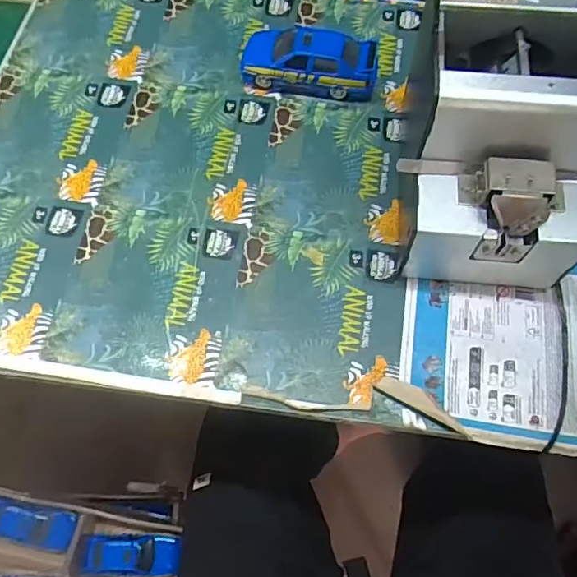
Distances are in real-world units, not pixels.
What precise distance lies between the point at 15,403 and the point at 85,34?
0.91 meters

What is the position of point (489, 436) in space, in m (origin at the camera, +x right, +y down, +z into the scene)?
(0.147, 0.108, 0.368)

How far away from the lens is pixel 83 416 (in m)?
1.19

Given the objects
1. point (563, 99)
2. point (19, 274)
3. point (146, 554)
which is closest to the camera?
point (563, 99)

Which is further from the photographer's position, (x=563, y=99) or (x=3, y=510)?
(x=3, y=510)

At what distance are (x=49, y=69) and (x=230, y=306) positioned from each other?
1.069 ft

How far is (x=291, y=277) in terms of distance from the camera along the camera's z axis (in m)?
0.43

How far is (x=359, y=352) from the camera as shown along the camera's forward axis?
0.40 metres

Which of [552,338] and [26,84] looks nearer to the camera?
[552,338]

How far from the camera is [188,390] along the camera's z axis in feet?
1.29

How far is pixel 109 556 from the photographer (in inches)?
26.98

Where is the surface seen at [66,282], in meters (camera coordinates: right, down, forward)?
(-0.185, -0.005, 0.434)

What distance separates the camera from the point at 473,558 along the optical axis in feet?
1.61

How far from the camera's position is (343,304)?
417mm

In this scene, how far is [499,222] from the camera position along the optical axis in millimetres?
349

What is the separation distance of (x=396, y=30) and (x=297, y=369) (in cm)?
38.1

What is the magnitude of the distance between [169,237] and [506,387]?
0.993 feet

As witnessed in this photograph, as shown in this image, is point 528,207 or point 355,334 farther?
point 355,334

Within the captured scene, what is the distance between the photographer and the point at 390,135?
48.8 centimetres

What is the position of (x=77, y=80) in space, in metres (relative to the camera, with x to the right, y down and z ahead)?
(-0.212, -0.209, 0.522)

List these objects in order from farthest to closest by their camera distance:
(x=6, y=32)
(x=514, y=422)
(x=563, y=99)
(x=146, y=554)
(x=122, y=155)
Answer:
(x=146, y=554) → (x=6, y=32) → (x=122, y=155) → (x=514, y=422) → (x=563, y=99)

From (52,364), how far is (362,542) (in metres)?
0.85

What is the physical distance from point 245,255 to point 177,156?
12.3 centimetres
